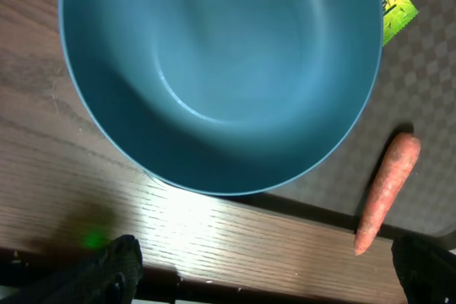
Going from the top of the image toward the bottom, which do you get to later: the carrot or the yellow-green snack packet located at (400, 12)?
the carrot

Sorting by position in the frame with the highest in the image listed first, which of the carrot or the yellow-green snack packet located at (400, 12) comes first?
the yellow-green snack packet

